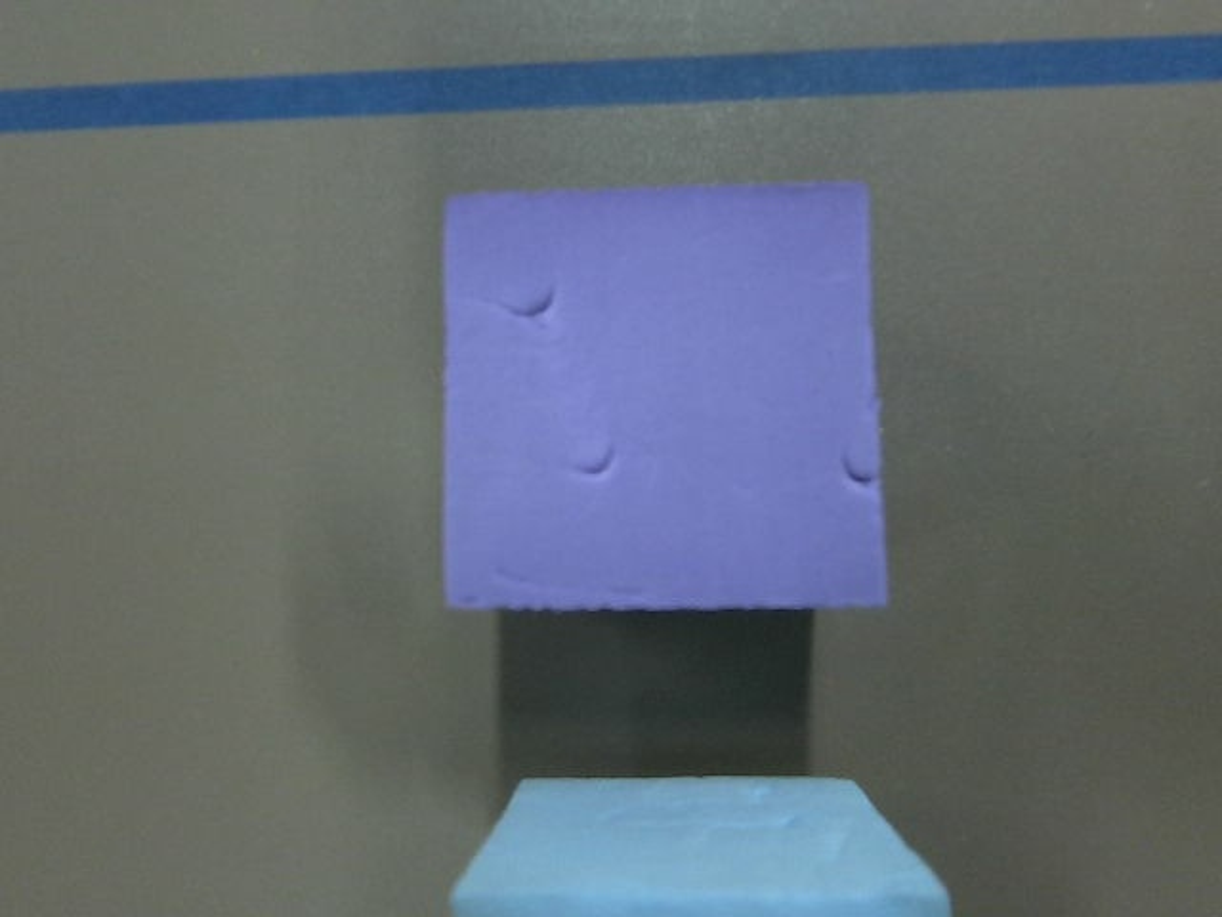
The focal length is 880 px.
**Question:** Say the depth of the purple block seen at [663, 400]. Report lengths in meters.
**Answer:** 0.125 m

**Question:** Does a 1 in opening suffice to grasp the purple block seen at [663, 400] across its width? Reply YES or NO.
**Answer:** NO

